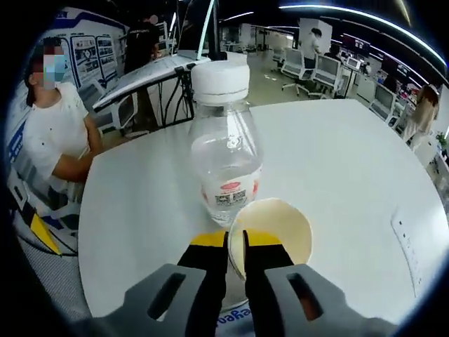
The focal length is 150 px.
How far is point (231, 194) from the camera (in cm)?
10.6
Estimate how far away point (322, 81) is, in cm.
187.2
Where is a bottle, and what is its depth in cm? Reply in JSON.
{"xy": [226, 152], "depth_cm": 8.7}
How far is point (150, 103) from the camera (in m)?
1.516
